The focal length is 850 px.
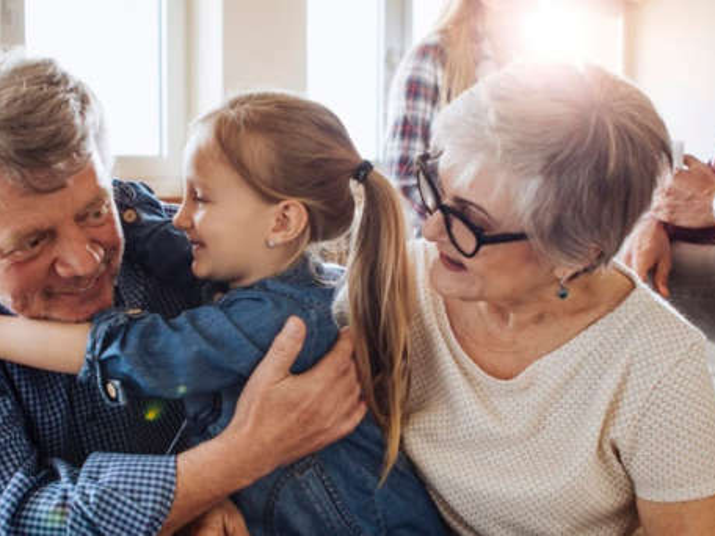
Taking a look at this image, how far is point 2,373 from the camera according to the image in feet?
3.92

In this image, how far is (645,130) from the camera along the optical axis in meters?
1.12

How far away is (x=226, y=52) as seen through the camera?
3842mm

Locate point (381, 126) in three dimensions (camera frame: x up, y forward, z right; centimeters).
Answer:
(86, 513, 14)

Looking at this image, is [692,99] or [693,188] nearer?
[693,188]

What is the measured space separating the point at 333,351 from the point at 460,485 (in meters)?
0.27

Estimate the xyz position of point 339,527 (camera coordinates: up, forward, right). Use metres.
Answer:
(-0.37, 1.23, -0.03)

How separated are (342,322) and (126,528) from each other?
1.49 ft

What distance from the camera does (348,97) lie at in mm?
4964

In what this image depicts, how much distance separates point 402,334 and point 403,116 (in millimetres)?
1252

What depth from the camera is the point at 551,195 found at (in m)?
1.13

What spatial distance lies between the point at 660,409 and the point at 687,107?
15.9 ft

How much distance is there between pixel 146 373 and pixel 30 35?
2.74 metres

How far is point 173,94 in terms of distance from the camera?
399 cm

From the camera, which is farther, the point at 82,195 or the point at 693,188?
the point at 693,188

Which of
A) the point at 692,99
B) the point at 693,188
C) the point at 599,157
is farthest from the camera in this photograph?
the point at 692,99

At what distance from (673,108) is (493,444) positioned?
193 inches

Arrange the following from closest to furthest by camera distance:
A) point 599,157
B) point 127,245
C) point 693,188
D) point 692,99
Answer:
point 599,157 < point 127,245 < point 693,188 < point 692,99

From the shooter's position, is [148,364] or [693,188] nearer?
[148,364]

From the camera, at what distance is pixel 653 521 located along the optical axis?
1.15 m

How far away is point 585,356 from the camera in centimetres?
119

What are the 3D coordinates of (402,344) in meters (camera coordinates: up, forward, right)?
(-0.11, 1.26, 0.07)

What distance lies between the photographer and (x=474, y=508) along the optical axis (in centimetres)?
126
